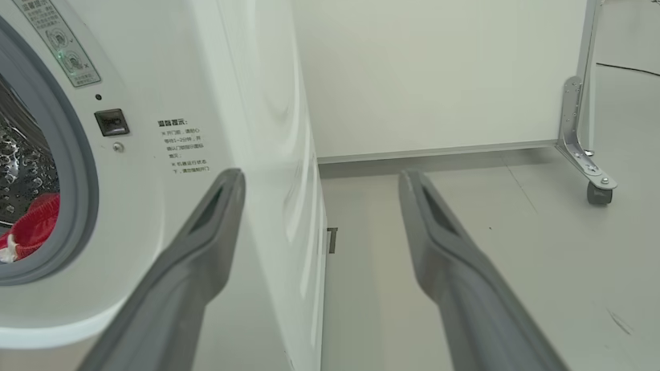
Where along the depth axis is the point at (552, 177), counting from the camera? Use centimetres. It's 100.0 cm away.
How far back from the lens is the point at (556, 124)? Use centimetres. 97.5 cm, roughly.
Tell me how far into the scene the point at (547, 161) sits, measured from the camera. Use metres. Maybe 1.064 m.
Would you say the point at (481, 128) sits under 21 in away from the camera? no
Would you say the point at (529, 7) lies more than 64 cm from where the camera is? yes
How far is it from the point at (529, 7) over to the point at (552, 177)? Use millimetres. Just about 406 mm.
